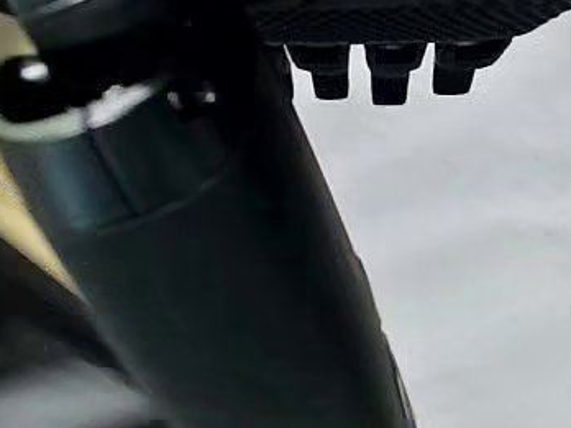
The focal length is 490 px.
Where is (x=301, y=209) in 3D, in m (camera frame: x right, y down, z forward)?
(0.002, -0.001, 0.066)

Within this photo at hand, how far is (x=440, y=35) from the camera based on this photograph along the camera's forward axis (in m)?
0.077

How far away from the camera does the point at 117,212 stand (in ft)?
0.192

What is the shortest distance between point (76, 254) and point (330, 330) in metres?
0.035

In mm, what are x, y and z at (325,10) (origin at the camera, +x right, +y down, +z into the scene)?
(6, -29, 69)

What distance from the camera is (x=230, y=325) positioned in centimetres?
6.8

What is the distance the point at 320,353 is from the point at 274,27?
50 mm

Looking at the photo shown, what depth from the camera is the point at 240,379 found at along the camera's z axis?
75 millimetres

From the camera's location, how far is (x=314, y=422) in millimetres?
84

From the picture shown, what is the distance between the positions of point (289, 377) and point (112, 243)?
0.033 meters

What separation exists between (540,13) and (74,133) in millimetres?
63

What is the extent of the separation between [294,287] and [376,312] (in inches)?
0.93

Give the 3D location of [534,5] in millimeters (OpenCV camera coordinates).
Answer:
(35, -29, 64)

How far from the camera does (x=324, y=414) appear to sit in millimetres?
83

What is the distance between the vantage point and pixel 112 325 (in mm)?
73

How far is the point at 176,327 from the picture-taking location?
0.223ft

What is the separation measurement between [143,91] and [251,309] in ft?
0.100

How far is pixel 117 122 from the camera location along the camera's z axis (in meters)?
0.054
